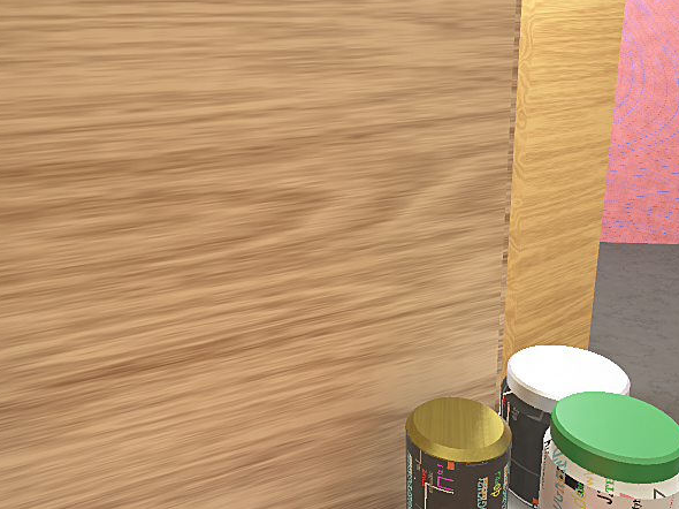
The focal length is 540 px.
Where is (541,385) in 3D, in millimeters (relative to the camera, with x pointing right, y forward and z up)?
(138, 384, -89)

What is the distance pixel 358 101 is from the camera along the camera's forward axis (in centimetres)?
28.7

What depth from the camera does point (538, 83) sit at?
4.176 ft

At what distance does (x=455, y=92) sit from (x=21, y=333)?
25.8 cm

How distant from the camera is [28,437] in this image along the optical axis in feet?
0.857

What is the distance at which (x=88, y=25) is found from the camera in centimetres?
22.5

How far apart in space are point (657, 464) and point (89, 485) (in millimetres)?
286

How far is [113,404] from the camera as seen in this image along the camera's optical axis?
0.903 ft

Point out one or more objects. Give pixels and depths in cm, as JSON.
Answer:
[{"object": "jar", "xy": [609, 496], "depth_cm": 27.8}]

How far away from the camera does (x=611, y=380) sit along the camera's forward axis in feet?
1.272

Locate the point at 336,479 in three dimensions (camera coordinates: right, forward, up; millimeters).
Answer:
(-3, 351, -144)

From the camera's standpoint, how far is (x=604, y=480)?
0.281m

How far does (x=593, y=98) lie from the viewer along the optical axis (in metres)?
1.409
